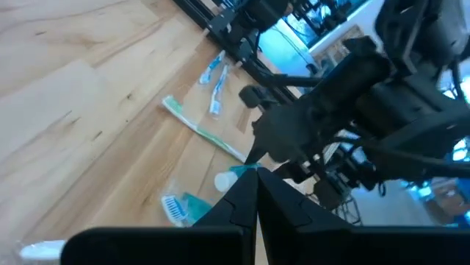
* **distance from fingertips to the green toothbrush seen at (204, 133):** 0.28 meters.
